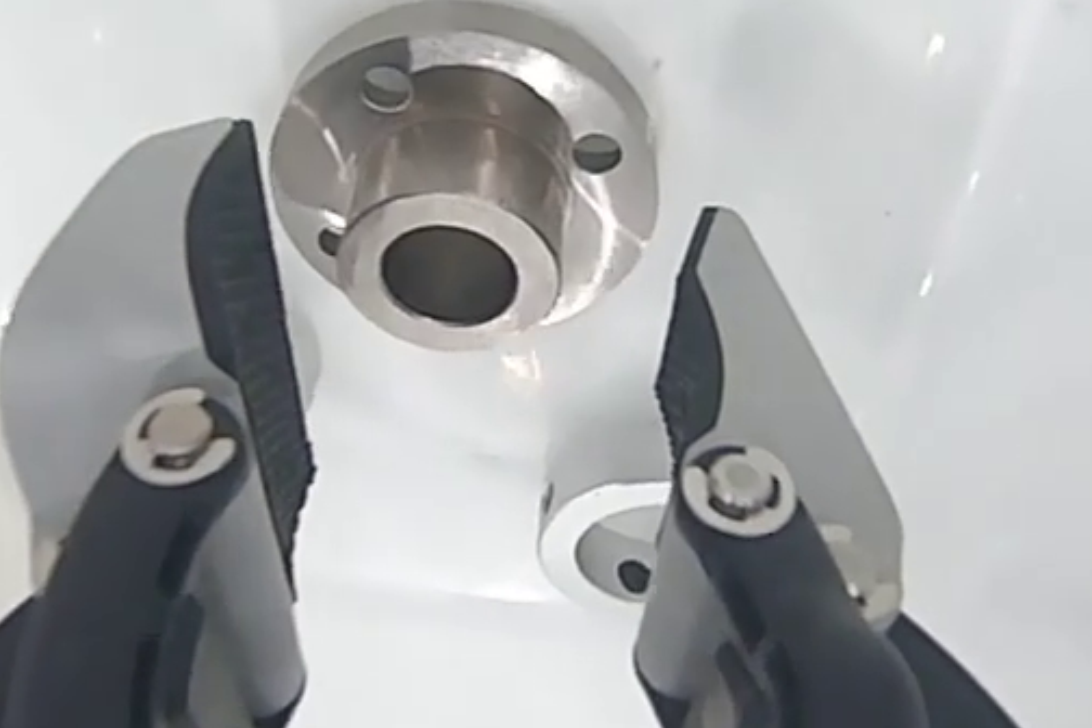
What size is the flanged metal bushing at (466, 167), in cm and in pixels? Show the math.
Actual size ≈ 5.3 cm
Opposite edges: (333, 34), (597, 298)
Size in pixels = √((597 - 333)² + (298 - 34)²) = 373 px
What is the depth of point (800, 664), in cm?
7.6
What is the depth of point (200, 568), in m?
0.08
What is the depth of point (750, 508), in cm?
8.9
